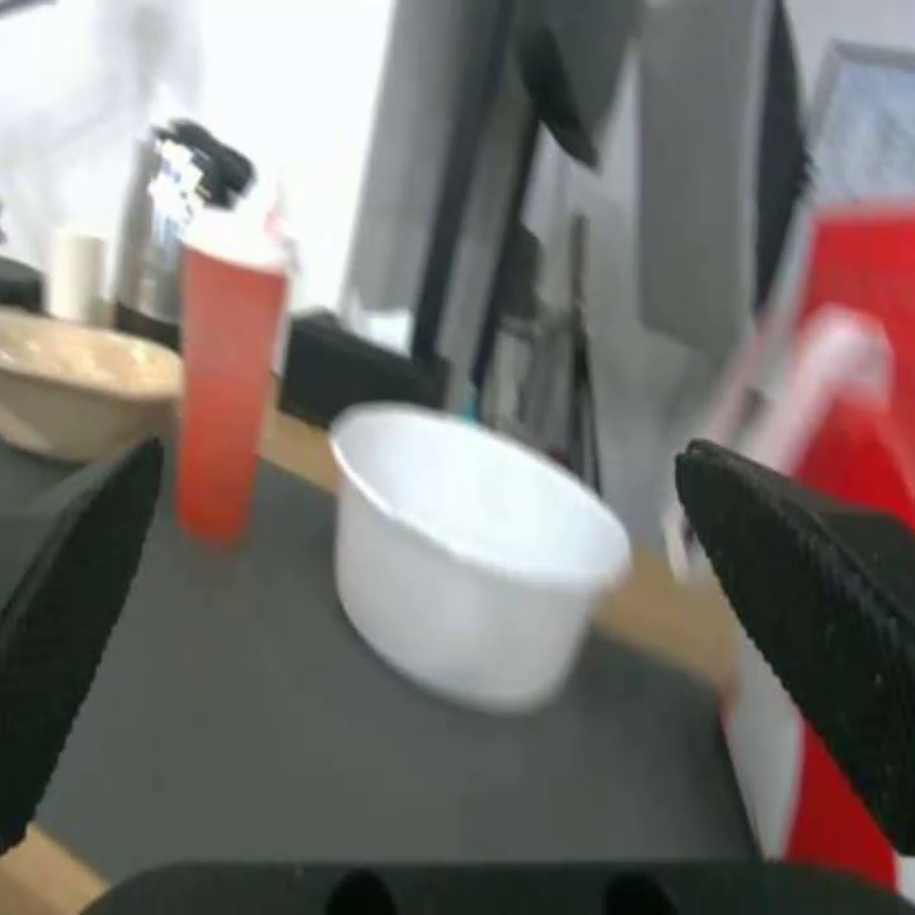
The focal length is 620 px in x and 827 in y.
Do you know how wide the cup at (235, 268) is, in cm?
6.3
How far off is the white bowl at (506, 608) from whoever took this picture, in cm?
38.7
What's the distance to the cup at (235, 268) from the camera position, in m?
0.429
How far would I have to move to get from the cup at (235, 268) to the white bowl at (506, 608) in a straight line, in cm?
25.0
